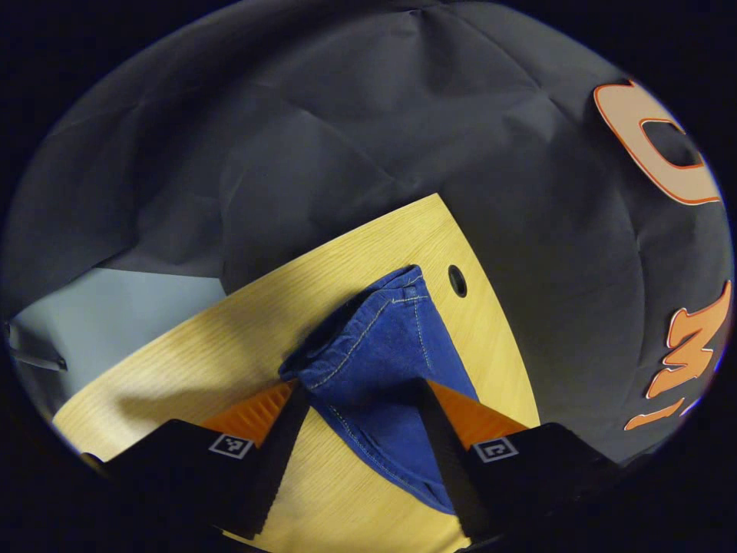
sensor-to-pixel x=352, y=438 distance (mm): 111
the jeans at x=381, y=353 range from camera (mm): 142
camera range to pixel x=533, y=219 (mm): 290
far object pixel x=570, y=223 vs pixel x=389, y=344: pixel x=570, y=223
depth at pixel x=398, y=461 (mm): 114
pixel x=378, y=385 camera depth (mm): 134
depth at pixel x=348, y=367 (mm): 126
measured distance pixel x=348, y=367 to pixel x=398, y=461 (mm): 85
